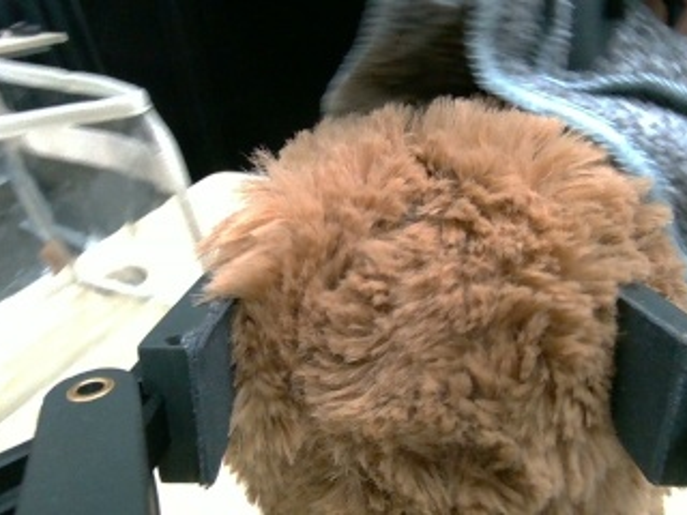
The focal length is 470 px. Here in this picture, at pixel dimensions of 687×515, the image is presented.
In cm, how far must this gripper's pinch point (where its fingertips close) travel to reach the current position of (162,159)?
22.1

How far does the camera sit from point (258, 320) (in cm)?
8.3

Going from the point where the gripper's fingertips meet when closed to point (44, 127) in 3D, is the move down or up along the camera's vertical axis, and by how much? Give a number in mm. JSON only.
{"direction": "up", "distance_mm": 78}

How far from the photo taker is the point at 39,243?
43.4 cm

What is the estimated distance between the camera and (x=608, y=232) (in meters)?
0.08

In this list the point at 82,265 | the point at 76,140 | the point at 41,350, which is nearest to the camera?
the point at 76,140

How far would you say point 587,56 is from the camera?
0.376 feet

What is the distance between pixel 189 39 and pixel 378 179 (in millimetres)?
1366

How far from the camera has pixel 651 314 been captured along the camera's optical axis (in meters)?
0.07

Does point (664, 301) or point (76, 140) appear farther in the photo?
point (76, 140)

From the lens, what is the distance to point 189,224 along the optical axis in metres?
0.31

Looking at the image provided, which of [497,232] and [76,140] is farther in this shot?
[76,140]

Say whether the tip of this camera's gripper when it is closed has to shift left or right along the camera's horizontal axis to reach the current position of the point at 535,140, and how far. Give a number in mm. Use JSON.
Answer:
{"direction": "right", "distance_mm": 20}

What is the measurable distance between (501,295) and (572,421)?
0.03m

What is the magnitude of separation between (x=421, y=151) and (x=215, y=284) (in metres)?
0.04

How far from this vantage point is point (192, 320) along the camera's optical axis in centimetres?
7.6

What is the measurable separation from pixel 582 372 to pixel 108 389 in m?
0.07

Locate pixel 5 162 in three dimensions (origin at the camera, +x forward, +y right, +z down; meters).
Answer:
(0.390, -0.273, -0.077)

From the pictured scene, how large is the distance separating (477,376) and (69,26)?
1810 mm

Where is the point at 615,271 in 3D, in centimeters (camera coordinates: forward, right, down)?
(7.7, 4.6, 0.2)

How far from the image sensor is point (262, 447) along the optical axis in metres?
0.08

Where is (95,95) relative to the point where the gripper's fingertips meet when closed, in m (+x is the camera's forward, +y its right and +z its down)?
(0.199, -0.177, -0.113)

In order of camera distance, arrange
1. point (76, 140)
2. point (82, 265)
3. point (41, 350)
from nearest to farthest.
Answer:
point (76, 140)
point (41, 350)
point (82, 265)

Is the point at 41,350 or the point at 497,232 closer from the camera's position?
the point at 497,232

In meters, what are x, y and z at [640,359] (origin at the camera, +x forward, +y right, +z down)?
(0.071, 0.048, 0.016)

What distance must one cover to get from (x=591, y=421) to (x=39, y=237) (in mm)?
476

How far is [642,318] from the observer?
71mm
